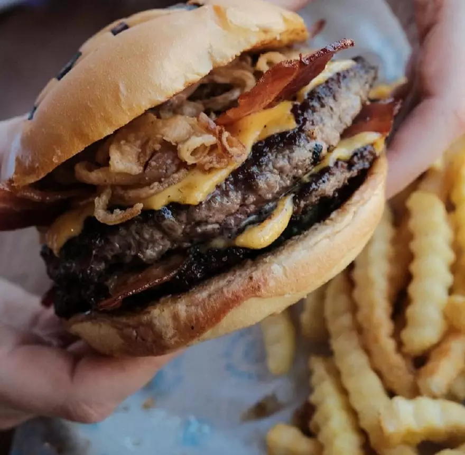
Is the charred beef patty near x=222, y=203 in excess of 11 centimeters from the lens? Yes
Guess how far the crinkle cut fry near x=381, y=310 is from the lens. 26.9 centimeters
Please give distance of the charred beef patty near x=222, y=203 from the melted cheese near x=193, y=177. 1.1 centimeters
depth check: the spot at pixel x=48, y=324 vs the spot at pixel x=332, y=150, which is farther The spot at pixel x=48, y=324
Estimate, in the real 3D scene, the distance from the spot at pixel x=314, y=314 to the crinkle cut fry near x=381, y=310. 3.7 centimeters
Give the depth of the melted cheese near x=193, y=177 relative to the camera. 23.5 centimeters
Which lies at a shorter distance from the camera: the spot at pixel x=280, y=133 or the spot at pixel x=314, y=314? The spot at pixel x=280, y=133
Tell me how far into the scene the bottom bun near x=243, y=285 sits, measured from the camera. 23.7 centimeters
